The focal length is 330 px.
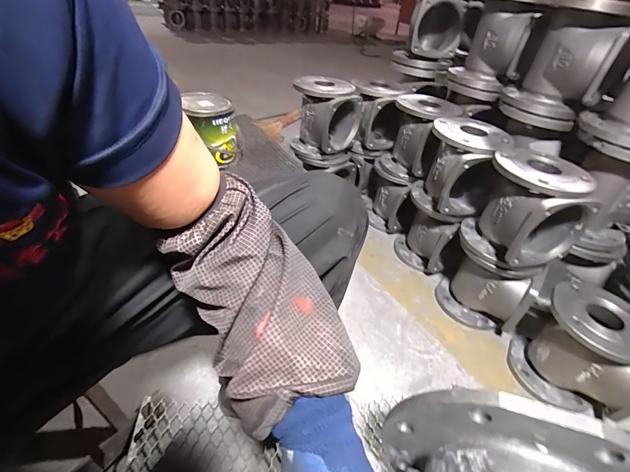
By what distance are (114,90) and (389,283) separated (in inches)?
33.13

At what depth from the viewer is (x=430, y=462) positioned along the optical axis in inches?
16.17

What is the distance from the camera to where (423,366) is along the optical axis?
735 millimetres

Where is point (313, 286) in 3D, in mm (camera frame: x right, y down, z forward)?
(-1, 46, 306)

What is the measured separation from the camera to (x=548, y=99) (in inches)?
30.22

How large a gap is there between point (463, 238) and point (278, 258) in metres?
0.595

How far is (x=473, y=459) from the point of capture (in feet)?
1.212

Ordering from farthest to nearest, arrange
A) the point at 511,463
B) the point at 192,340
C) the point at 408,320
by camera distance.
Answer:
the point at 408,320
the point at 192,340
the point at 511,463

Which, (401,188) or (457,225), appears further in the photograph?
(401,188)

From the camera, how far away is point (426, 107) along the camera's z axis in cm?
89.3

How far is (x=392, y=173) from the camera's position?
0.998 metres

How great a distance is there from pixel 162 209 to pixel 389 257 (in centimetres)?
83.4

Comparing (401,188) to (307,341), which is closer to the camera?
(307,341)

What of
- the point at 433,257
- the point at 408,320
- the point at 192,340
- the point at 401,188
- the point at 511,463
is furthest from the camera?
the point at 401,188

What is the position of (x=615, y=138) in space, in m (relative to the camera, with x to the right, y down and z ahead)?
(0.580, -0.188, 0.645)

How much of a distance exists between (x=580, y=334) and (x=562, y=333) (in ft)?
0.208

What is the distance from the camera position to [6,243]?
0.608 feet

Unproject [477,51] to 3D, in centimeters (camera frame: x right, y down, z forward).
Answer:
(43.8, -49.6, 90.3)

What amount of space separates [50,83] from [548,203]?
678mm

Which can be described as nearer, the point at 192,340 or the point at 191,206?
the point at 191,206

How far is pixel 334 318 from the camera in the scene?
0.291 m

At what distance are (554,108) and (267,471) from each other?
0.942m

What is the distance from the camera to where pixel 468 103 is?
94.3cm
